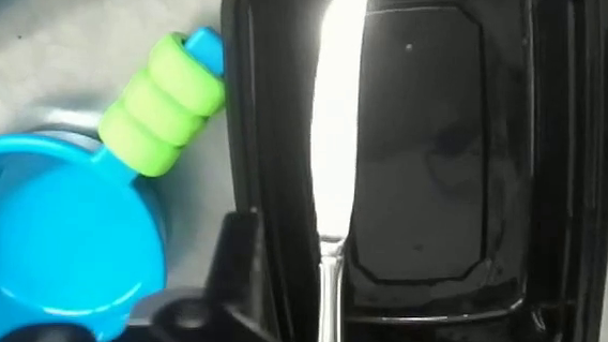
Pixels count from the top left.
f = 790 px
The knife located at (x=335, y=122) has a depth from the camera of 348mm.
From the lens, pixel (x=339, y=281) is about 371mm away.
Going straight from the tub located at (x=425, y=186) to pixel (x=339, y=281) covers 60mm.
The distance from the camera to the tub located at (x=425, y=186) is 364mm.
